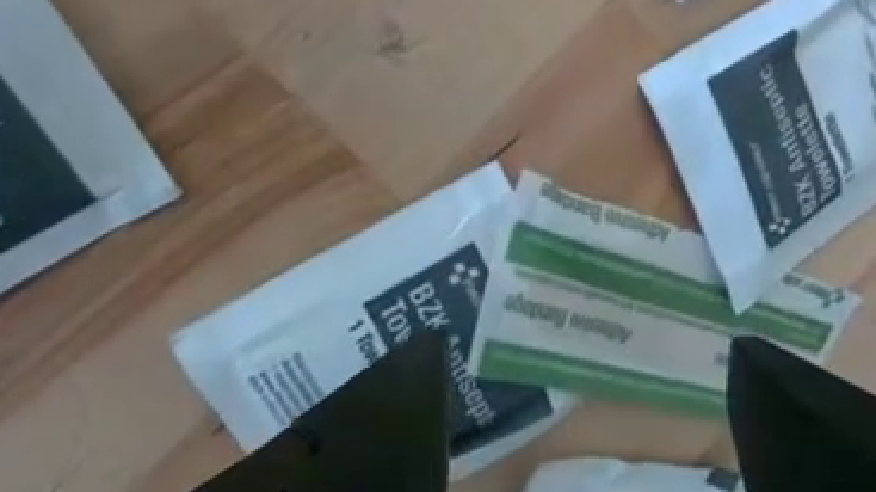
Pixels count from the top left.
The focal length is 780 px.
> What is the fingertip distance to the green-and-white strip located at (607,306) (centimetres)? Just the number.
3.1
